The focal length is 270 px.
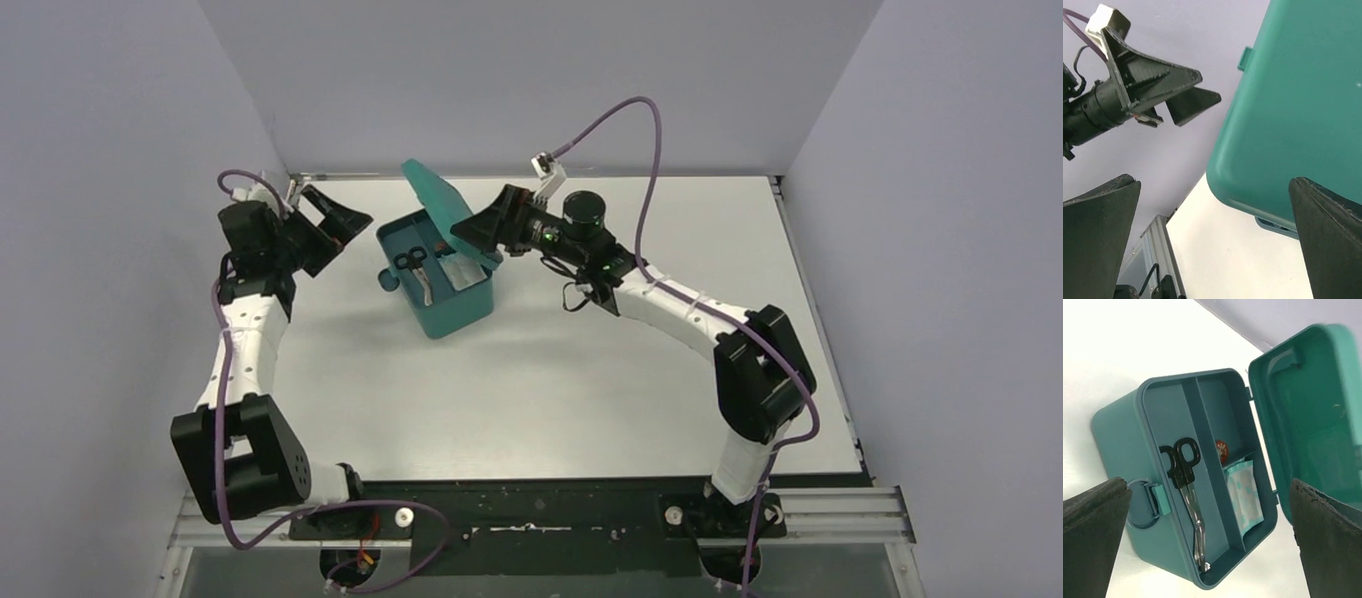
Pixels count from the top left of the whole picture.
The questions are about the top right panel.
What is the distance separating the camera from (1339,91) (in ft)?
0.58

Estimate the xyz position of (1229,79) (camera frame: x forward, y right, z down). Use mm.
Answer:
(646, 40, -170)

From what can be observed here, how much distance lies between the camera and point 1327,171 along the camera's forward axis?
16.4 cm

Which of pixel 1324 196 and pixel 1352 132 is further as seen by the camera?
pixel 1352 132

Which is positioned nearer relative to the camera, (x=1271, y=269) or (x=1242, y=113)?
(x=1242, y=113)

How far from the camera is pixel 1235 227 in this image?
511 mm

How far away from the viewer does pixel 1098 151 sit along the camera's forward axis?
0.62 m

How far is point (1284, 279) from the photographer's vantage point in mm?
389

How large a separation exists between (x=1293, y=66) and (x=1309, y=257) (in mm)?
120

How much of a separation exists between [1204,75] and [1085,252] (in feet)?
1.87

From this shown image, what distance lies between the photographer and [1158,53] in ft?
1.86

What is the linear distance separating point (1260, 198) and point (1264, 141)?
3.4 centimetres

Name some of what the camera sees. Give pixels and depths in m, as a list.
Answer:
- lid (1329,105): 0.175 m

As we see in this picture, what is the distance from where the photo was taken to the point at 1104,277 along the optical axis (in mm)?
108

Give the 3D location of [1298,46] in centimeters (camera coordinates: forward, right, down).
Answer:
(18.1, 5.8, -7.0)

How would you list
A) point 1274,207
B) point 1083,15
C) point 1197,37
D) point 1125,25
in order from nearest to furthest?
point 1274,207, point 1125,25, point 1083,15, point 1197,37

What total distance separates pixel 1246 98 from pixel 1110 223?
0.11 metres

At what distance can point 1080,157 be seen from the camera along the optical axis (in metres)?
0.61
